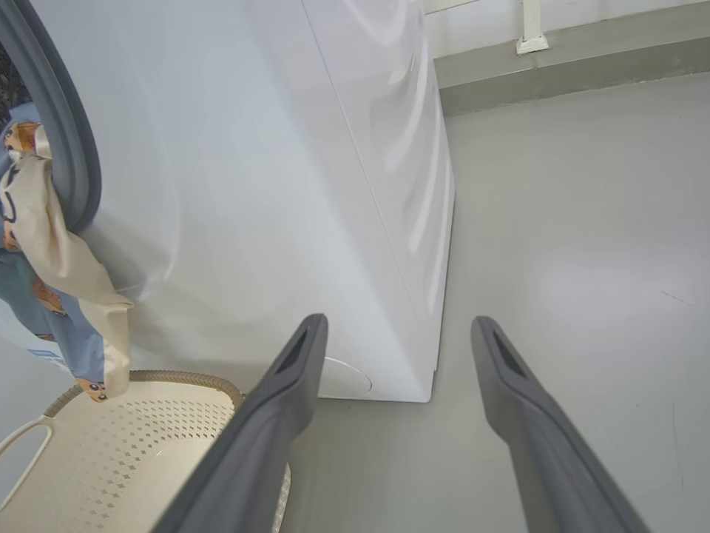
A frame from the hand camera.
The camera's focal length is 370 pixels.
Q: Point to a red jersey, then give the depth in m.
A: No red jersey in this image
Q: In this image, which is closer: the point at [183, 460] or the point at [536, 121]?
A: point at [183, 460]
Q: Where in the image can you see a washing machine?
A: [247, 184]
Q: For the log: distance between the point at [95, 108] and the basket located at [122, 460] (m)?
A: 0.429
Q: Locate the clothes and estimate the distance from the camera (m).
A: [4, 223], 0.278 m
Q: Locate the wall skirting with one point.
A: [617, 66]
